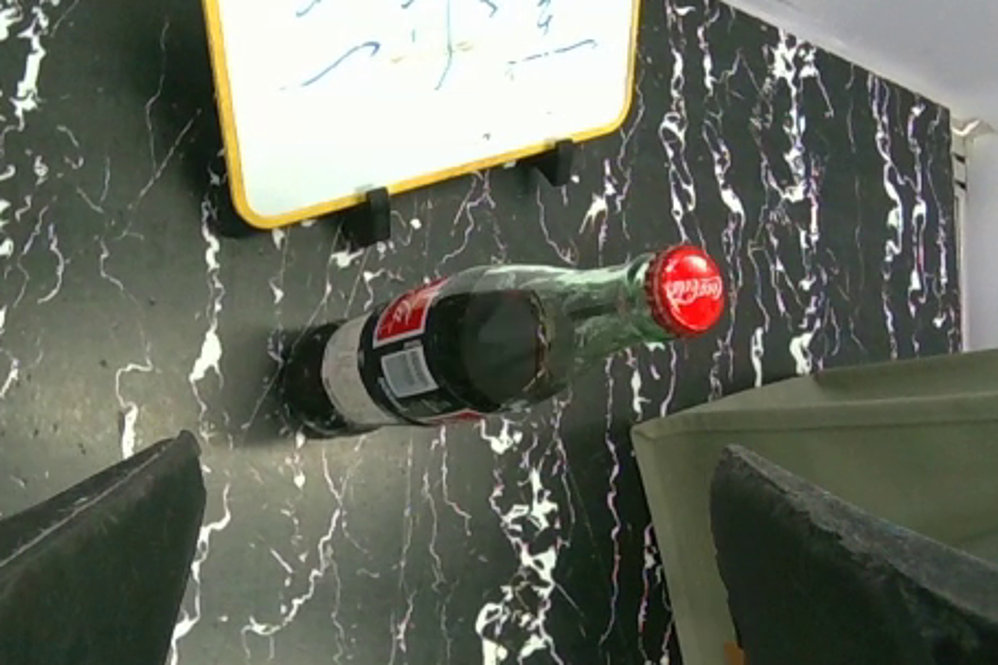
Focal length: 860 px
(1) Which side of the bottle located at [485, 341], right or left in the camera view, faces away from the red Coca-Cola cap located at [685, 288]?
[1] right
[2] left
Solution: 2
(2) If the arm slides the bottle located at [485, 341] to the left in the image, does that move it away from or toward the red Coca-Cola cap located at [685, 288]?
[1] away from
[2] toward
Solution: 1
